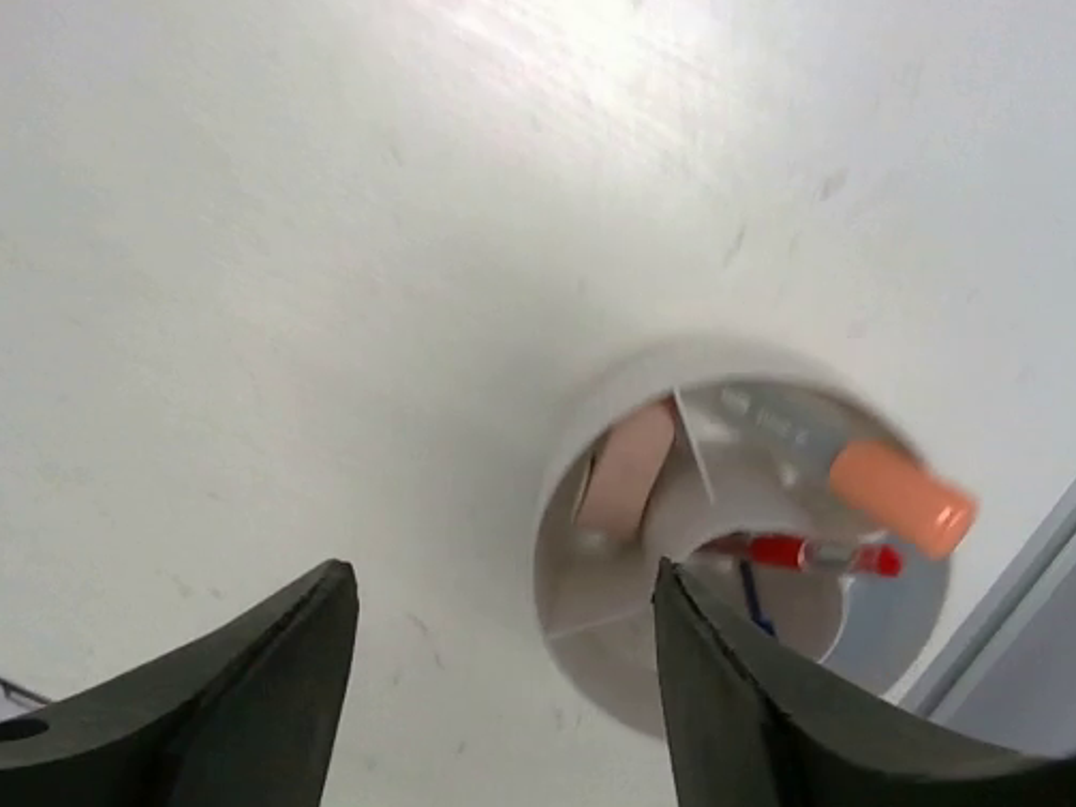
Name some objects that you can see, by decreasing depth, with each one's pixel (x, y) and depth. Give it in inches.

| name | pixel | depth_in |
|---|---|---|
| white round pen holder | [593, 608] | 12.3 |
| pink eraser | [625, 465] | 12.1 |
| orange marker | [888, 486] | 10.7 |
| red pen | [796, 553] | 10.0 |

